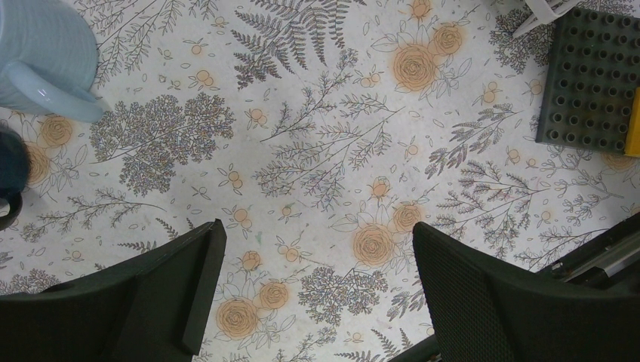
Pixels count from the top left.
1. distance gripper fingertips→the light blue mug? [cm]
25.1 cm.
